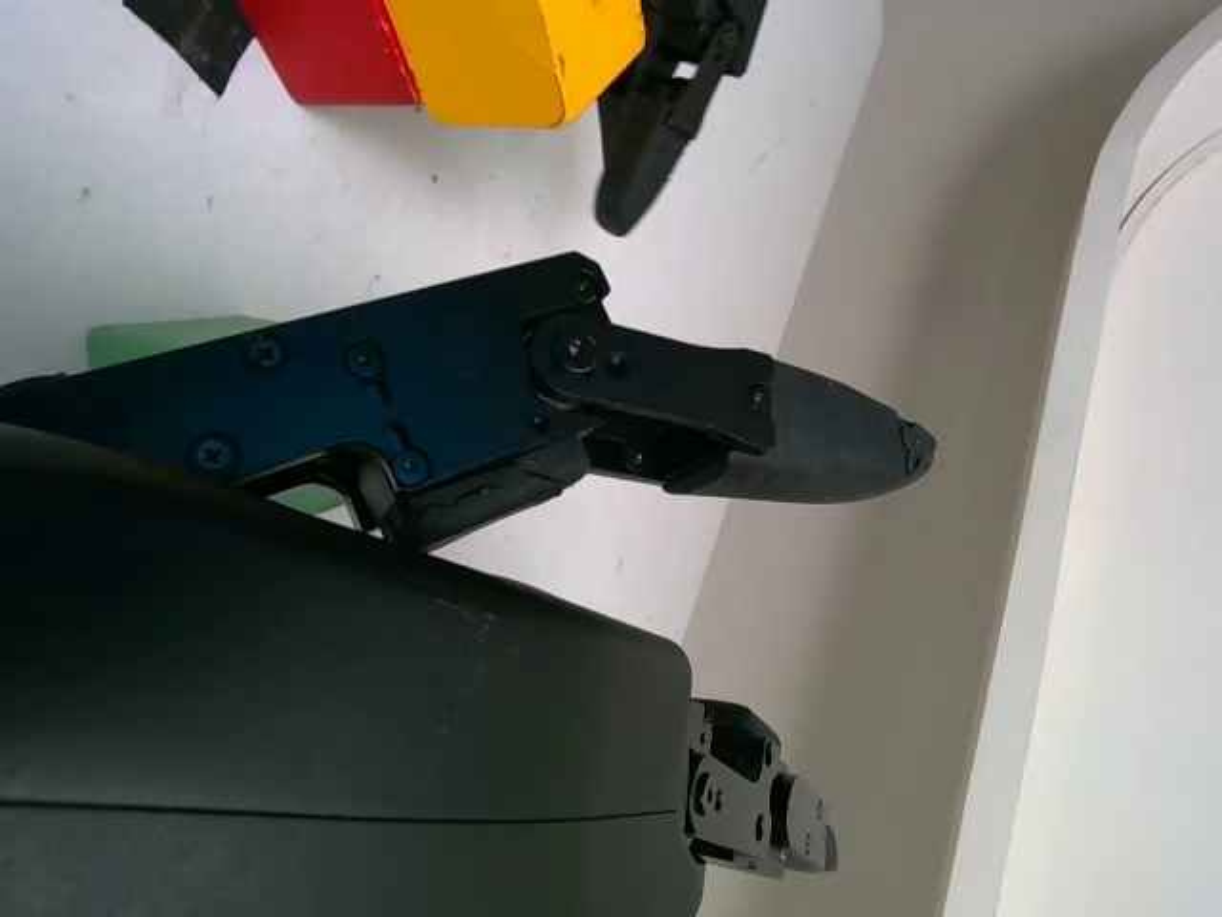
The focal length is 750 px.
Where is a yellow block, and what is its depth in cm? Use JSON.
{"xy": [493, 62], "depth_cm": 18.5}
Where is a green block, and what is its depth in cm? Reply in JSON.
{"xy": [111, 344], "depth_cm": 18.6}
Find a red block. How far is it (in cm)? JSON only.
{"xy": [333, 48], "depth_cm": 20.3}
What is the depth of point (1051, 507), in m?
0.660
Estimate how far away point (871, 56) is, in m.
0.854
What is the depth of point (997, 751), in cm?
60.6
